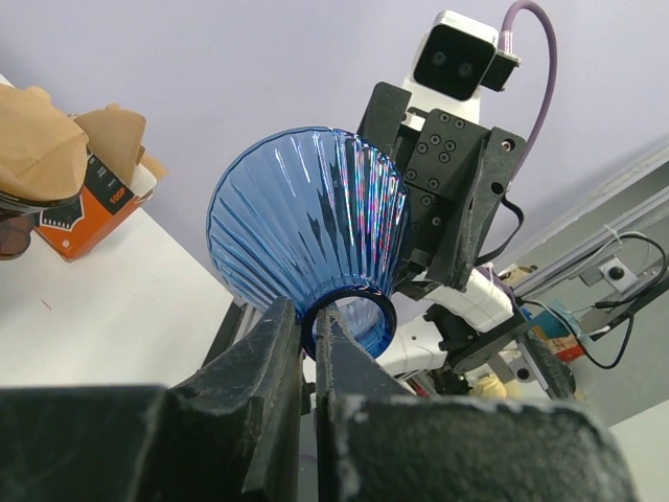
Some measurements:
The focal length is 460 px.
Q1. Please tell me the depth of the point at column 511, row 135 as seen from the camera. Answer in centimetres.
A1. 27.5 cm

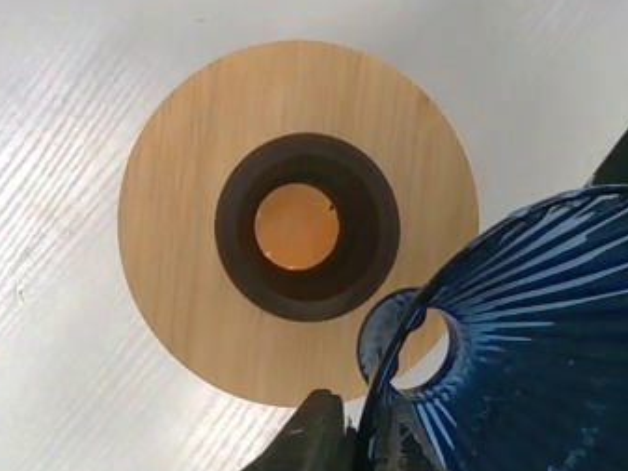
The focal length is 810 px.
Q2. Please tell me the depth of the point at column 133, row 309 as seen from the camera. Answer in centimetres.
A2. 39.8 cm

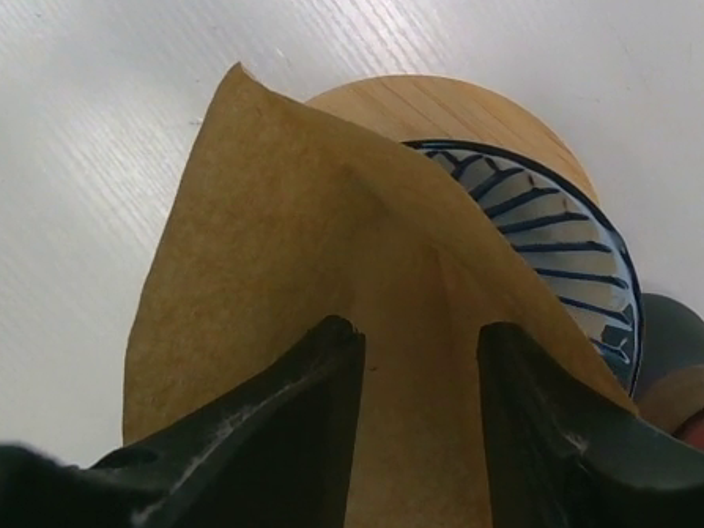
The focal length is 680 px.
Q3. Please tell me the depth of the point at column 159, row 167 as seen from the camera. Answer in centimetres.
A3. 32.7 cm

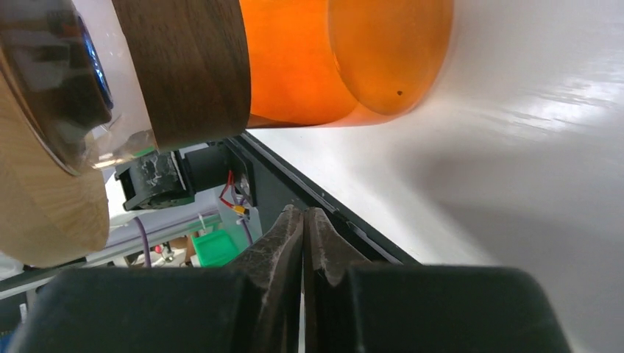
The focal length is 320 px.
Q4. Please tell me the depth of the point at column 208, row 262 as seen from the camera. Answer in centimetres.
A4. 68.0 cm

